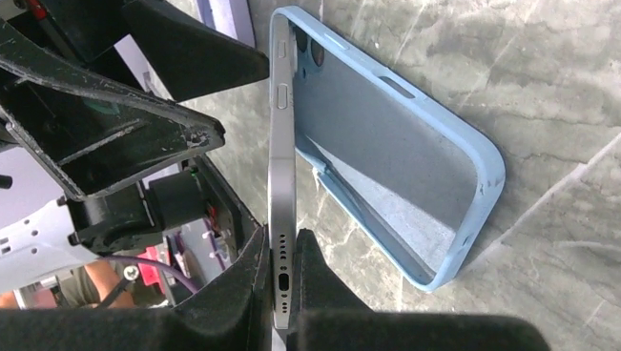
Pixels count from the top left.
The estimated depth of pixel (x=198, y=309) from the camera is 7 cm.
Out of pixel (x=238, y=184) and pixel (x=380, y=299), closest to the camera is pixel (x=380, y=299).
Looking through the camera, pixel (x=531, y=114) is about 12 cm away.
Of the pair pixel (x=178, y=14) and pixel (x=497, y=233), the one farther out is pixel (x=178, y=14).
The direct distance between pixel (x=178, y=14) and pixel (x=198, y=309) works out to 21 cm.
